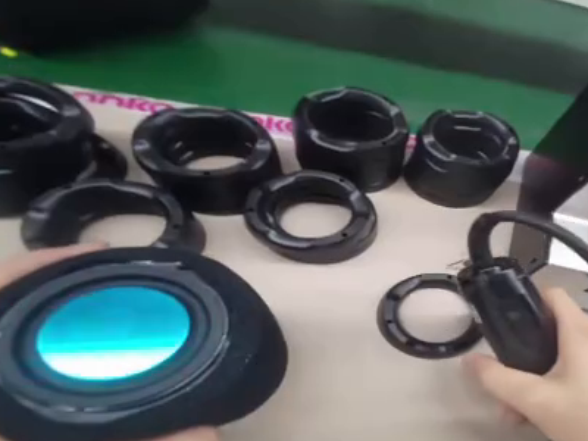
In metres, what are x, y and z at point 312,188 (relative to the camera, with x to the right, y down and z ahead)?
(0.016, -0.030, 0.344)

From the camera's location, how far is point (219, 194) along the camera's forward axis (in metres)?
0.366

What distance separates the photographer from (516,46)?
1.703 feet

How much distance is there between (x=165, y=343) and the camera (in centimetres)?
17.3

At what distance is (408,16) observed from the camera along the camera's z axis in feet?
1.804

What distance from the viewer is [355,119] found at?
375mm

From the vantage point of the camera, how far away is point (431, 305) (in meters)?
0.314

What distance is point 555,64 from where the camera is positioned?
1.611ft

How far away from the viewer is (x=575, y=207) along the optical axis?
0.860ft

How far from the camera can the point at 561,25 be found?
542 mm
